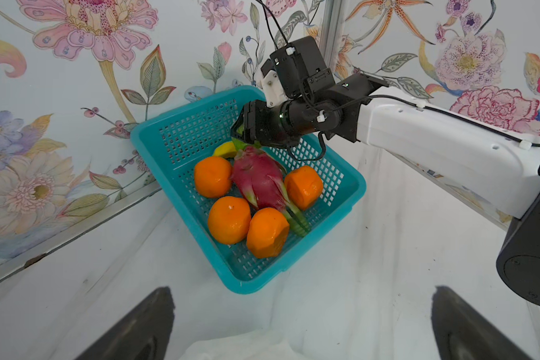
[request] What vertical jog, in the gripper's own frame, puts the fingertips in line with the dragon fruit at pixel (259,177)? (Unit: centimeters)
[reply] down 15.0 centimeters
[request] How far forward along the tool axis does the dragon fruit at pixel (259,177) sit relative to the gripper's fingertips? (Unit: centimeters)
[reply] 32.5 centimeters
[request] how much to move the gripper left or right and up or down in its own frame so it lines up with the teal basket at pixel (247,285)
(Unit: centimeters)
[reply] left 6.4 centimeters, down 19.1 centimeters
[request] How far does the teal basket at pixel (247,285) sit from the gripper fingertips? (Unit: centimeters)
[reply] 25.7 centimeters
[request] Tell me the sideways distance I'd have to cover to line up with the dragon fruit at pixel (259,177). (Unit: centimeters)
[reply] left 6.9 centimeters
